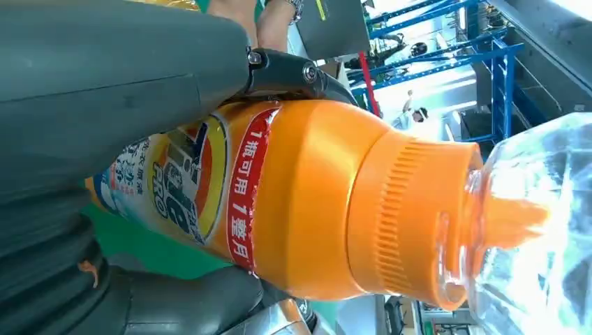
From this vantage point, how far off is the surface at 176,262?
34.5 cm.

